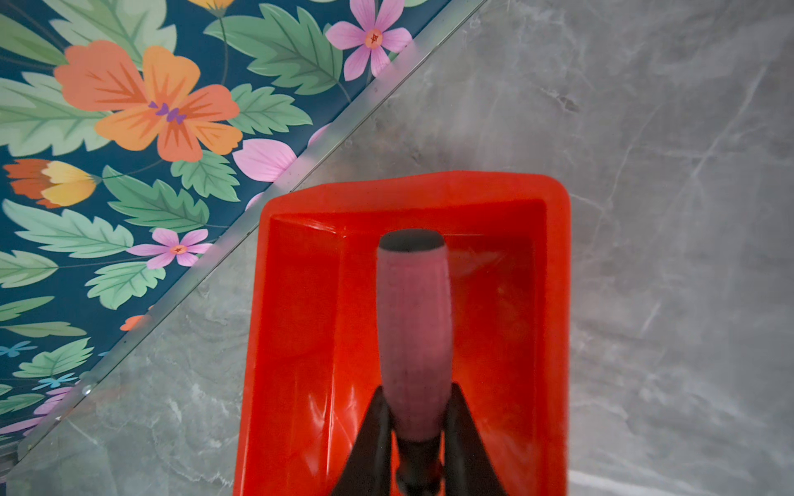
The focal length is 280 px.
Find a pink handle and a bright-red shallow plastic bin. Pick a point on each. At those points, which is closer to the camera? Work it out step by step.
Pink handle: pixel (414, 302), depth ≈ 6.8 cm
Bright-red shallow plastic bin: pixel (517, 321), depth ≈ 13.7 cm
Comparison: 6.8 < 13.7
Closer to the camera: pink handle
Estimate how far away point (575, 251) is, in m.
0.13
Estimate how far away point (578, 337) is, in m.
0.13
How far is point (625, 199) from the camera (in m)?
0.13
